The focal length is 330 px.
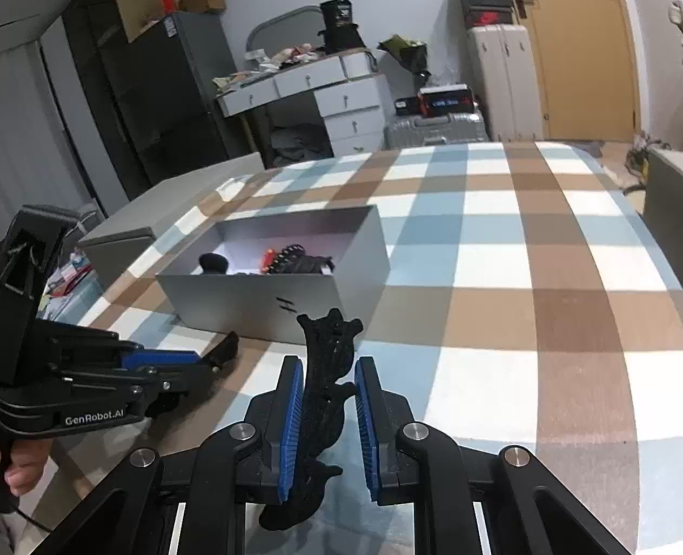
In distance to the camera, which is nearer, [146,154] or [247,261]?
[247,261]

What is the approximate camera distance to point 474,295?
23.7 centimetres

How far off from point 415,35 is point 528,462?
2.208 metres

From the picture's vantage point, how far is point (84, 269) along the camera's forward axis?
86.4 centimetres

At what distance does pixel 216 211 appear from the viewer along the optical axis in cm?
59.4

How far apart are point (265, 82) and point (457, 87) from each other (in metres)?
1.041

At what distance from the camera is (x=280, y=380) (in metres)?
0.100

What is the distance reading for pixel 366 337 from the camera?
0.233 m

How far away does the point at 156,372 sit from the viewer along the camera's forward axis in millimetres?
171

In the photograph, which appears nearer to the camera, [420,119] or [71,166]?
[420,119]

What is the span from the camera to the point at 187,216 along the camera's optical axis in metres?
0.554

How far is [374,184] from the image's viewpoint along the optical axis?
1.583 feet

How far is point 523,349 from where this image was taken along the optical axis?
18.4 centimetres

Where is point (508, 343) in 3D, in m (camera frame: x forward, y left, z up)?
(0.192, -0.107, -0.042)

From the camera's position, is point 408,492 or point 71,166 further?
point 71,166

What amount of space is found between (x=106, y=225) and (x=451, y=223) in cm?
78.4

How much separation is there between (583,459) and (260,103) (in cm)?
200.8

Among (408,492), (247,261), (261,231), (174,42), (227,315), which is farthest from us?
(174,42)

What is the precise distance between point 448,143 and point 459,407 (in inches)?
55.65

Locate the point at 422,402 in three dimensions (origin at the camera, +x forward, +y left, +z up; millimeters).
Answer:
(178, -47, -71)

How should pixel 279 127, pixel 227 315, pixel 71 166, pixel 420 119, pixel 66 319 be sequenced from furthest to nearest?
pixel 71 166, pixel 279 127, pixel 420 119, pixel 66 319, pixel 227 315

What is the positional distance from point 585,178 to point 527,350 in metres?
0.319

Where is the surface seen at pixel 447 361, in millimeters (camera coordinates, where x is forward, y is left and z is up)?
(196, -66, -52)
